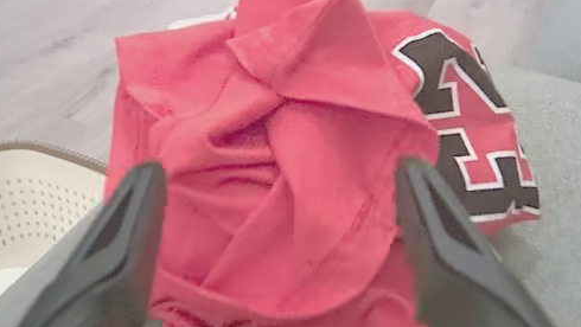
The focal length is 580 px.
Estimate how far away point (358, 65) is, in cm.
22.7
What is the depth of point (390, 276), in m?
0.23
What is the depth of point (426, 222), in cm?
9.0
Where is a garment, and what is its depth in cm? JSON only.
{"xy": [273, 111], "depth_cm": 22.5}
